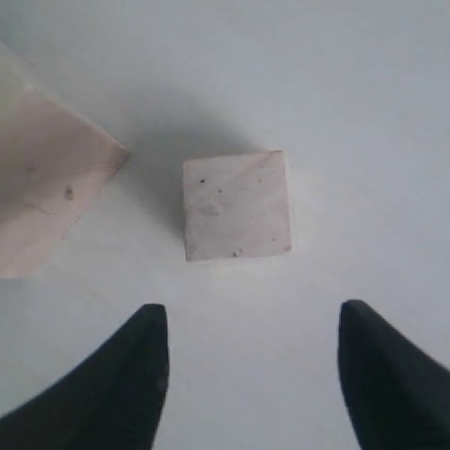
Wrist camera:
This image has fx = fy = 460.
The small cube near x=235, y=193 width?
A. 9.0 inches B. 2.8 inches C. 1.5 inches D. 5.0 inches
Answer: C. 1.5 inches
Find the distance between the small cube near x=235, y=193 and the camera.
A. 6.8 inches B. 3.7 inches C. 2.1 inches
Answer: A. 6.8 inches
